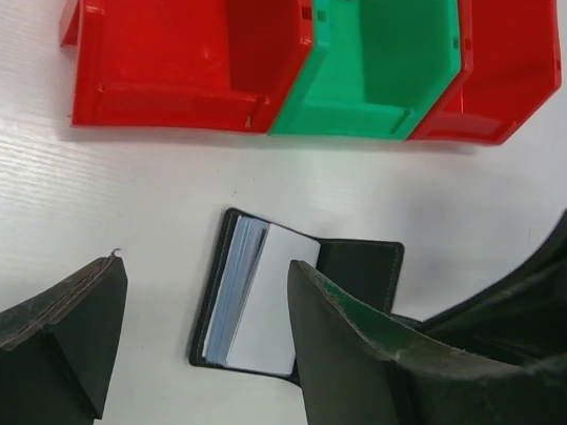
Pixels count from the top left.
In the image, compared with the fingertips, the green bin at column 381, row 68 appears higher.
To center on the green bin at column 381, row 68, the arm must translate right.
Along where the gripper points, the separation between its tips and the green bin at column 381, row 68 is 22.3cm.
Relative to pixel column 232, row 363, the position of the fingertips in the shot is higher.
